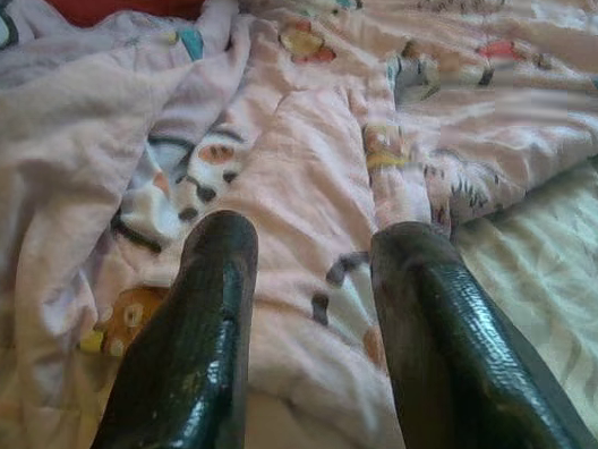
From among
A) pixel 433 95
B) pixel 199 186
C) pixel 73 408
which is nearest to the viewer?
pixel 73 408

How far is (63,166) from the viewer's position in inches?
12.09

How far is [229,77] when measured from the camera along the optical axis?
0.495 m

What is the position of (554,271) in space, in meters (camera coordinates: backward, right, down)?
(-0.374, 0.203, 0.037)

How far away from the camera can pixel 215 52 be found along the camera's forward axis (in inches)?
20.33

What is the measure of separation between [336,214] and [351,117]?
149 millimetres

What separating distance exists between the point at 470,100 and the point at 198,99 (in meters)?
0.291

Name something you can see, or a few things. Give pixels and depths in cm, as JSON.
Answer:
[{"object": "pink folds", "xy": [301, 170], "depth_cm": 32.8}]

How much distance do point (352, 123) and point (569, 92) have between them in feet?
0.911

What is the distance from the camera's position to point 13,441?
0.963 ft

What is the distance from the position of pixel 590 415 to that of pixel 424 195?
173 mm

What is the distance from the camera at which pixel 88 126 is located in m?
0.327

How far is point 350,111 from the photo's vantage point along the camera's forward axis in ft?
1.442

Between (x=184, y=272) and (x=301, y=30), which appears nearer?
(x=184, y=272)

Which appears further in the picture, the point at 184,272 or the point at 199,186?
the point at 199,186

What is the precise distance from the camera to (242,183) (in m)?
0.328

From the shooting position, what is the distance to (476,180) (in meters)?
0.387

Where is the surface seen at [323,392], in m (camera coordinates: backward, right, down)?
(-0.240, 0.012, 0.087)
